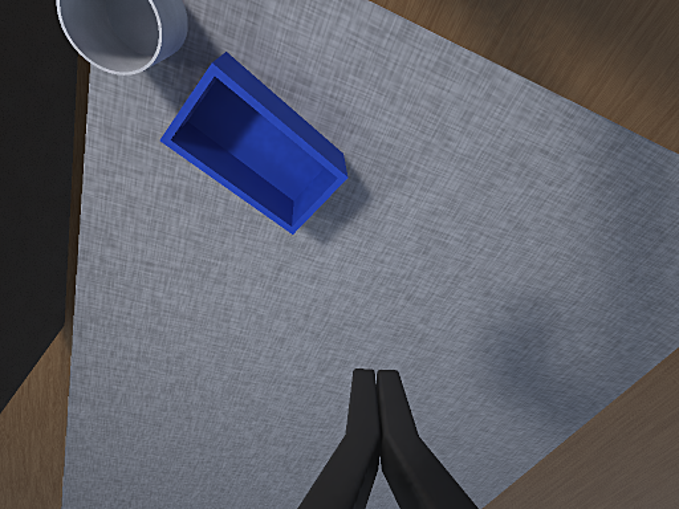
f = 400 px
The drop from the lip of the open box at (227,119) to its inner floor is 6.1 cm.
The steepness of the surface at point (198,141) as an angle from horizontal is 90°.
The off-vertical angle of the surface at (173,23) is 1°.
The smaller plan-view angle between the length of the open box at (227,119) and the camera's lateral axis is 42°.
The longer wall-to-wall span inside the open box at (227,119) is 14.2 cm.
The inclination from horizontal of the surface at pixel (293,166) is 0°.
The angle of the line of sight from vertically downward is 34°.
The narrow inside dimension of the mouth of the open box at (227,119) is 7.3 cm.
